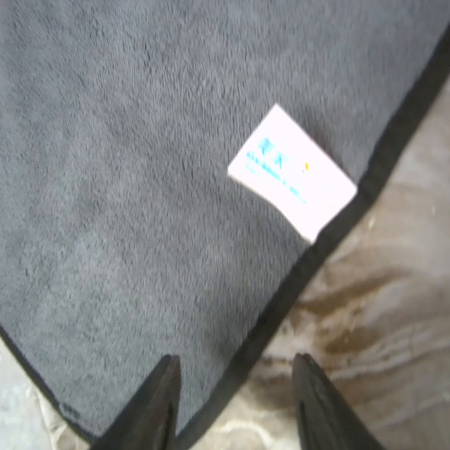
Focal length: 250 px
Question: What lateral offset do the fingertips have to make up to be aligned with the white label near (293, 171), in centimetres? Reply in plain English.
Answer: Seen from the wrist camera, the white label near (293, 171) is offset from the fingertips by 2.2 cm right.

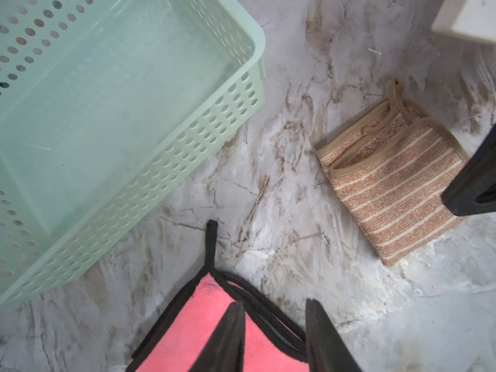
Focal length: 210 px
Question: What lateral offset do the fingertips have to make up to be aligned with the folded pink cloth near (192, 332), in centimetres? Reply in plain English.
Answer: Seen from the wrist camera, the folded pink cloth near (192, 332) is offset from the fingertips by 8.6 cm left.

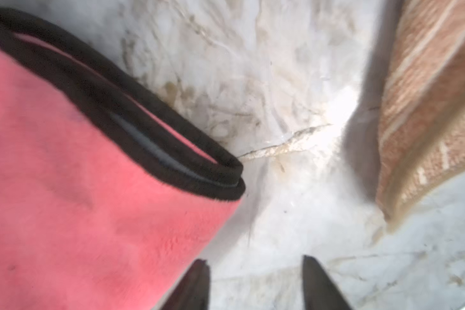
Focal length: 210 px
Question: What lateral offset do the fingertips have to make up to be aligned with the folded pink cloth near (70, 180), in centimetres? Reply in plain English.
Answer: Seen from the wrist camera, the folded pink cloth near (70, 180) is offset from the fingertips by 8.5 cm left.

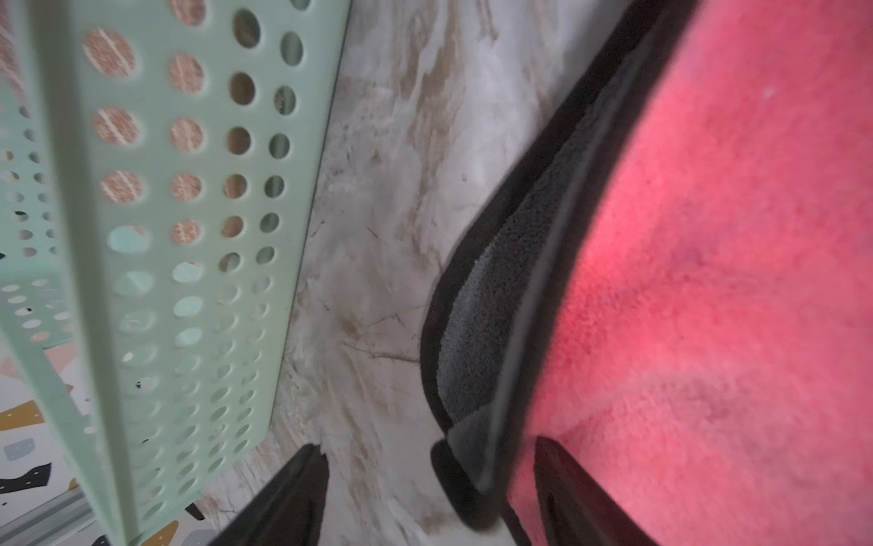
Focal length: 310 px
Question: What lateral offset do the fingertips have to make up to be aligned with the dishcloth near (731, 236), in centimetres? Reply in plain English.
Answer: Seen from the wrist camera, the dishcloth near (731, 236) is offset from the fingertips by 7.1 cm right.

